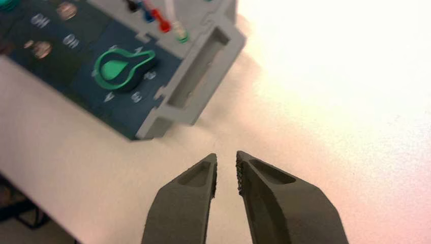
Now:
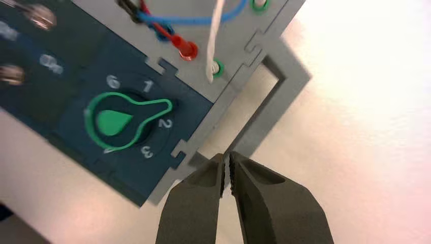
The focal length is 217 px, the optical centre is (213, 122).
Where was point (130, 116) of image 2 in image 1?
[125, 63]
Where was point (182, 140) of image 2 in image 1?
[161, 86]
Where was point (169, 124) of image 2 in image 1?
[153, 76]
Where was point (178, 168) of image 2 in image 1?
[159, 106]
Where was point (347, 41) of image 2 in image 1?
[283, 31]
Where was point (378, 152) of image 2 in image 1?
[318, 110]
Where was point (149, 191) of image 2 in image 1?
[137, 127]
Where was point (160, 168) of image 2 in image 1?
[146, 108]
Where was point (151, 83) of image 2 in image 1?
[139, 48]
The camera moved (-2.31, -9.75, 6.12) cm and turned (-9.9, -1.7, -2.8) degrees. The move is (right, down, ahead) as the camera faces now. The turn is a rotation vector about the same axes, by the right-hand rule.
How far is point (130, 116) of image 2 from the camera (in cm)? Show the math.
In image 1: (125, 63)
Lens distortion: small
Without the rotation = (125, 63) rotated by (9.9, 1.7, 2.8) degrees = (131, 17)
Disparity in y = 17 - 116 = -99 px
Pixels from centre = 17 - 122 = -105 px
Depth = (focal length * move down - pixels from centre * move ahead) / disparity = (217 * (-9.75) - (-105) * 6.12) / (-99) = (-2115.75 - (-642.6)) / (-99) = -1473.15 / (-99) = 14.9 cm
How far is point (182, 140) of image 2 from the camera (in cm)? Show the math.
In image 1: (161, 86)
Lens distortion: small
Without the rotation = (161, 86) rotated by (9.9, 1.7, 2.8) degrees = (168, 44)
Disparity in y = 44 - 140 = -96 px
Pixels from centre = 44 - 122 = -78 px
Depth = (focal length * move down - pixels from centre * move ahead) / disparity = (217 * (-9.75) - (-78) * 6.12) / (-96) = (-2115.75 - (-477.36)) / (-96) = -1638.39 / (-96) = 17.1 cm
